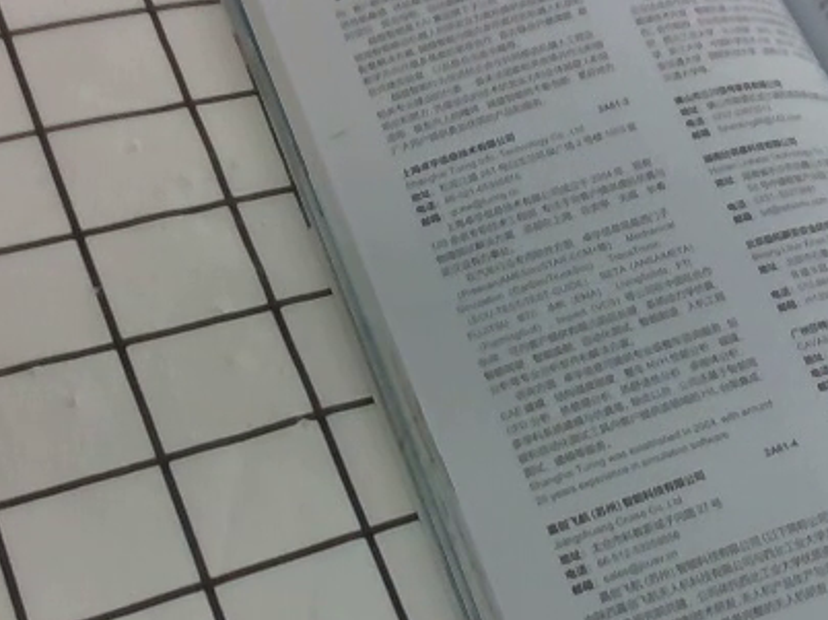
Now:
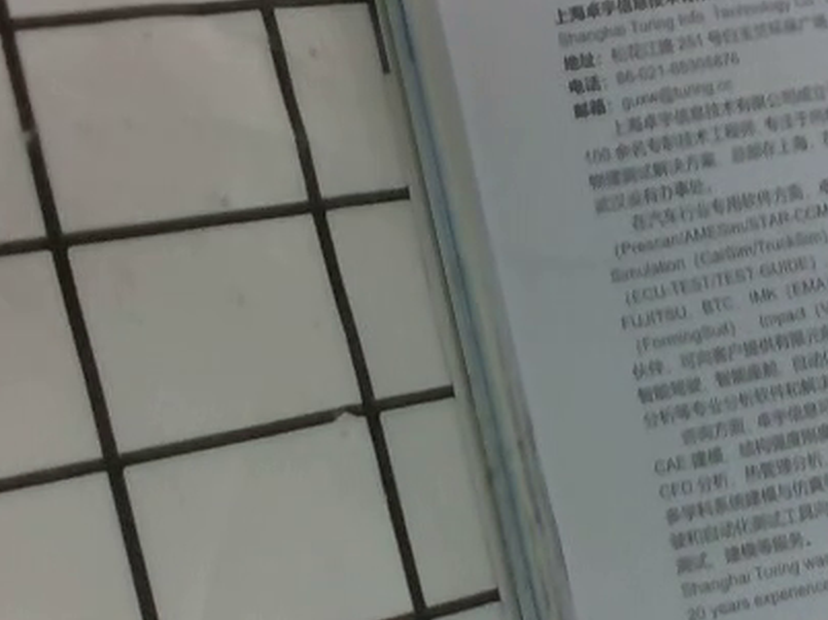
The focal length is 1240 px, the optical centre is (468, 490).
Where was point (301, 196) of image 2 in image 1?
[263, 301]
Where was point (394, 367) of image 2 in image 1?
[332, 389]
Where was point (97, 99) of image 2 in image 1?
[130, 269]
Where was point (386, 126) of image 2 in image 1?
[313, 258]
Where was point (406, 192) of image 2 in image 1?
[329, 290]
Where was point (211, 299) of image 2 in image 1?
[209, 372]
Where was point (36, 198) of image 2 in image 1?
[105, 322]
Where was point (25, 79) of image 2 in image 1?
[86, 264]
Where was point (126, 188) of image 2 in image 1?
[152, 316]
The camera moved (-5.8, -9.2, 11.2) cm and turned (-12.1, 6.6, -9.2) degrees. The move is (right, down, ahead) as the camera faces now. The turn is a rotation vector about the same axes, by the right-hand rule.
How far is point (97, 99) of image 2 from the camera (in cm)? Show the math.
Same point in image 1: (130, 269)
Lens distortion: small
Without the rotation = (130, 269) rotated by (12.1, -6.6, 9.2) degrees = (8, -101)
Shift in y = -101 − 99 = -200 px
Pixels from centre = -101 − 490 = -591 px
Depth = (focal length × move down − pixels from centre × move ahead) / shift = (1240 × (-9.2) − (-591) × 11.2) / (-200) = (-11408 − (-6619.2)) / (-200) = -4788.8 / (-200) = 23.9 cm
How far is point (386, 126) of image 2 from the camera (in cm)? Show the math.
Same point in image 1: (313, 258)
Lens distortion: small
Without the rotation = (313, 258) rotated by (12.1, -6.6, 9.2) degrees = (215, -72)
Shift in y = -72 − 126 = -198 px
Pixels from centre = -72 − 490 = -562 px
Depth = (focal length × move down − pixels from centre × move ahead) / shift = (1240 × (-9.2) − (-562) × 11.2) / (-198) = (-11408 − (-6294.4)) / (-198) = -5113.6 / (-198) = 25.8 cm
